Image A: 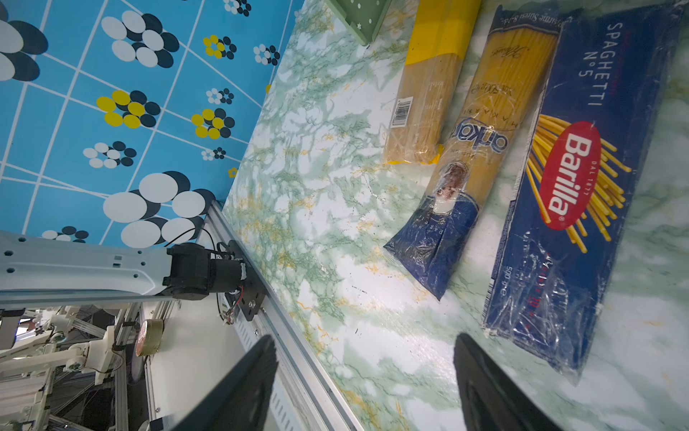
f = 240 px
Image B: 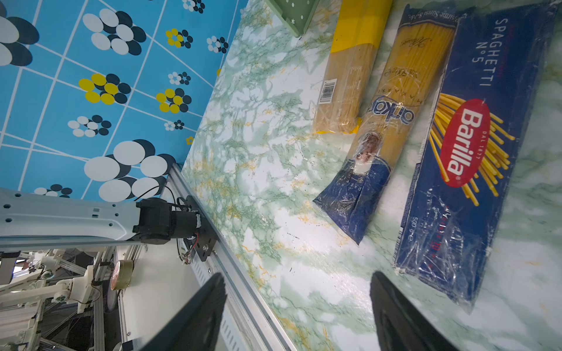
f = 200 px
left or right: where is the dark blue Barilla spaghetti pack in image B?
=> Right.
